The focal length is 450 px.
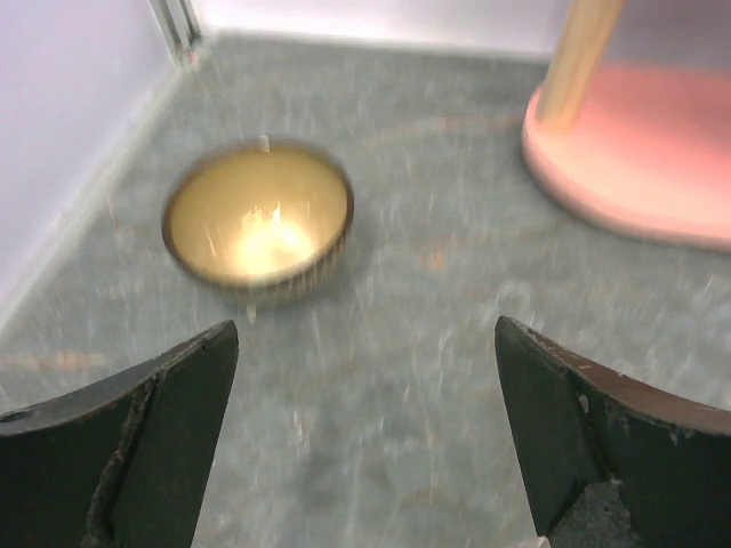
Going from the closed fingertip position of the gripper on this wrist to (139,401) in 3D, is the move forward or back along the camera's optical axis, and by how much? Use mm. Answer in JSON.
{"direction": "back", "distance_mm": 63}

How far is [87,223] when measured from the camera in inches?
13.30

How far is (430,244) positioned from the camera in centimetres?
31.8

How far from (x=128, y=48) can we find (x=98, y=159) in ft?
0.383

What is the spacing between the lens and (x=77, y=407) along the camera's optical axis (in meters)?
0.080

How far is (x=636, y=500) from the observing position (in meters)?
0.072

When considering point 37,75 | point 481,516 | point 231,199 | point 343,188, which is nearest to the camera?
point 481,516

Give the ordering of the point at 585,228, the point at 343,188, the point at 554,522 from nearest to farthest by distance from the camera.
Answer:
1. the point at 554,522
2. the point at 343,188
3. the point at 585,228

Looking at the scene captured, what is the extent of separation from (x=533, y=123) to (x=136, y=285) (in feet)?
1.029

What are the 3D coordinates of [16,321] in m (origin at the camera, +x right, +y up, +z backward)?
(-0.235, -0.031, -0.292)

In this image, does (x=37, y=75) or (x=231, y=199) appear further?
(x=37, y=75)

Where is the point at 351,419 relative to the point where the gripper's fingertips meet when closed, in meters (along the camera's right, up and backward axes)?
(-0.010, -0.062, -0.102)

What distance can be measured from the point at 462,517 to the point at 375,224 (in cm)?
19.6

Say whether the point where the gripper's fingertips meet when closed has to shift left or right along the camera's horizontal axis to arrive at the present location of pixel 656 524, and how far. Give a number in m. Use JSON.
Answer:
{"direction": "right", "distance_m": 0.046}

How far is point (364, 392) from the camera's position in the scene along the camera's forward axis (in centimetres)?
26.0

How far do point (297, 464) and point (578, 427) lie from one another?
18.3 cm

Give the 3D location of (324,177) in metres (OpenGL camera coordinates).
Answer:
(-0.030, 0.062, -0.284)

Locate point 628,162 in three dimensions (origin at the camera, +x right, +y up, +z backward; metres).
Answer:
(0.184, 0.081, -0.319)

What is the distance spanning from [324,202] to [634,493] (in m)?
0.244

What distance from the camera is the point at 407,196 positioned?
1.128ft

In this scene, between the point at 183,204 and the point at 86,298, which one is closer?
the point at 183,204

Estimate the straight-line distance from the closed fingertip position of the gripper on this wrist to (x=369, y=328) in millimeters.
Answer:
134

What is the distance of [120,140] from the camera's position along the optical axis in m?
0.441

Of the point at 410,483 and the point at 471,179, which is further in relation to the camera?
the point at 471,179

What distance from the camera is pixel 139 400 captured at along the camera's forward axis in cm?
8.7

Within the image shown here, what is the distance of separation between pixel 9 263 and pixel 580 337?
0.421 metres

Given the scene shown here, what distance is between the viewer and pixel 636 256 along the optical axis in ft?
1.011
